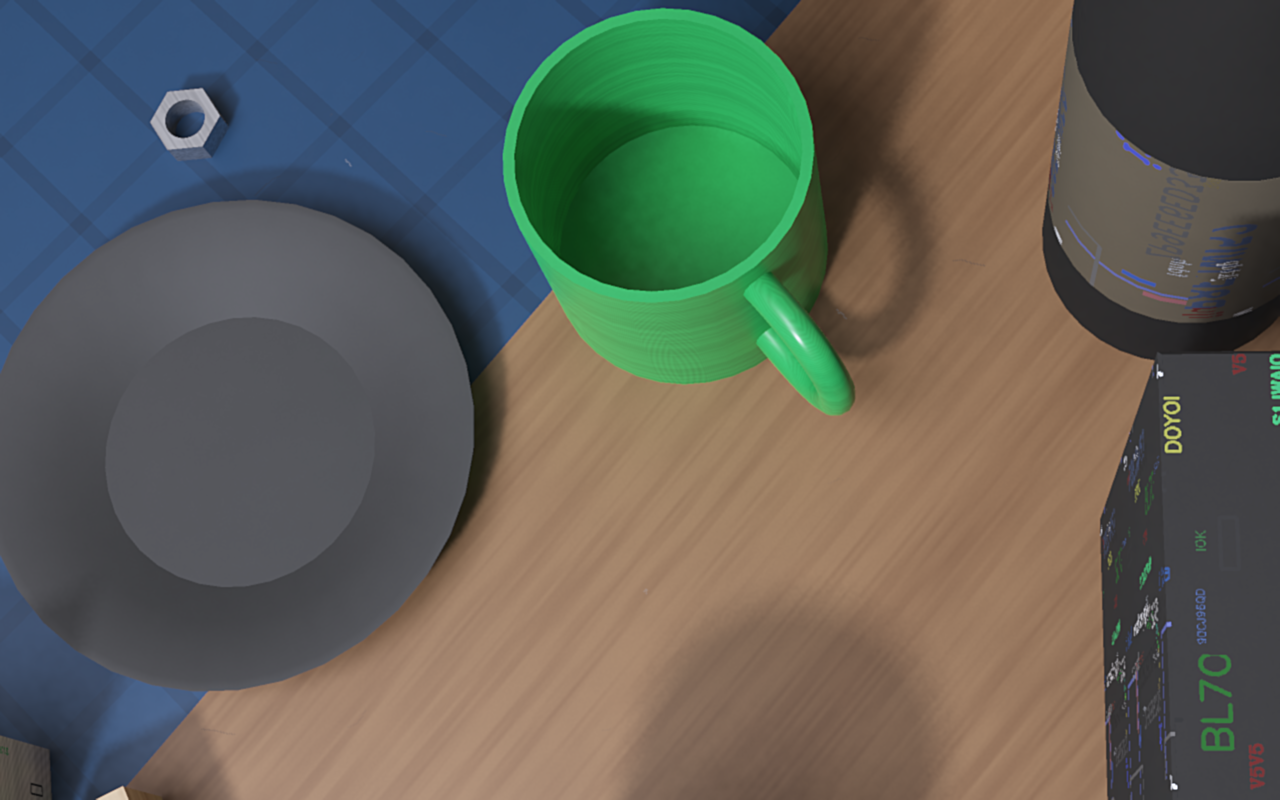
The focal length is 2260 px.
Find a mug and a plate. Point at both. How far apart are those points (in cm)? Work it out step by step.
Mug: pixel (677, 202), depth ≈ 67.9 cm
Plate: pixel (230, 445), depth ≈ 67.7 cm
Offset across the image ≈ 15.2 cm
Depth offset = 67.9 − 67.7 = 0.2 cm
Straight-line distance = √(offset across the image² + depth offset²) = √(15.2² + 0.2²) = 15.2 cm
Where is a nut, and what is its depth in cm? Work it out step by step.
Position in the image: (181, 108)
Opposite edges: (169, 92), (210, 157)
Span in pixels = √((210 − 169)² + (157 − 92)²) = 77 px
Real span ≈ 2.4 cm
Distance from the camera = focal length × real span / span in pixels = 2260 × 2.4 / 77 = 70.4 cm
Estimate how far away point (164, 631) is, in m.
0.655
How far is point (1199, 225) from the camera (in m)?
0.539
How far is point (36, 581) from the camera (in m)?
0.660
